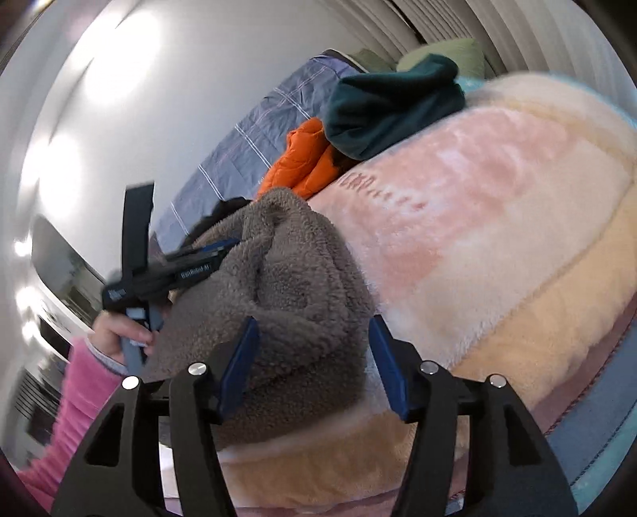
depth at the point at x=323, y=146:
39.7 centimeters
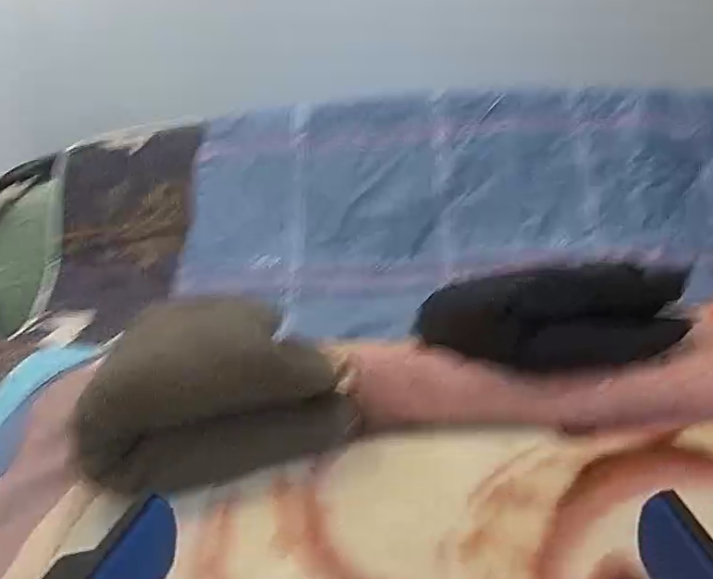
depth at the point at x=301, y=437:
49.0 centimeters
